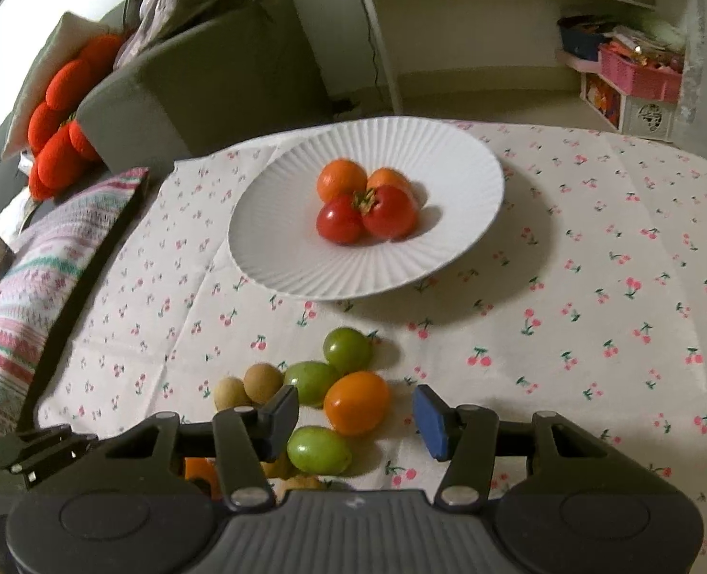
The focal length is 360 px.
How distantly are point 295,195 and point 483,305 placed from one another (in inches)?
7.26

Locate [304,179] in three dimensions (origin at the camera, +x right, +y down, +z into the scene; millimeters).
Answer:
(-44, -99, 313)

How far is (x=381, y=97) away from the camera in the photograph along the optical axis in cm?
113.4

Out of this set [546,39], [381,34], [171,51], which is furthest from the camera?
[546,39]

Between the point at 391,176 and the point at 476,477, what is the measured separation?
233 mm

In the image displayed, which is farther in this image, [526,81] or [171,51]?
[526,81]

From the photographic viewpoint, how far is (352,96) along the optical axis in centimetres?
115.1

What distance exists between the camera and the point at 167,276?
0.329 m

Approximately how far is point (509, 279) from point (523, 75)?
48.98 inches

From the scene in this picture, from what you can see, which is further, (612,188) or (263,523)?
(612,188)

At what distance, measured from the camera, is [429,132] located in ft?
0.953

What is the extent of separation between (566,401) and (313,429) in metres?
0.141

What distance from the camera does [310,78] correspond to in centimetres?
93.1

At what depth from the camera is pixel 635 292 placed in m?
0.187

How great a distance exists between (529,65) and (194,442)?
4.711 feet

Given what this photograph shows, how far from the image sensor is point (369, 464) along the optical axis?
0.175m

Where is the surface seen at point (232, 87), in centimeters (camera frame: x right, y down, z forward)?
(-21.8, -36.7, 54.8)

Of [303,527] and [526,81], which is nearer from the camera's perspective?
[303,527]

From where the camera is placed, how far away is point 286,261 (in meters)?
0.247

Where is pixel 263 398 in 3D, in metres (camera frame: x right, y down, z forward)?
(-0.054, 0.066, 0.200)

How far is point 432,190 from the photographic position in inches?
10.73

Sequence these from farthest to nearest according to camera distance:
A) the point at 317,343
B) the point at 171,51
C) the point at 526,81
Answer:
the point at 526,81 > the point at 171,51 > the point at 317,343

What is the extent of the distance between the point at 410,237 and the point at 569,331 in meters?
0.124
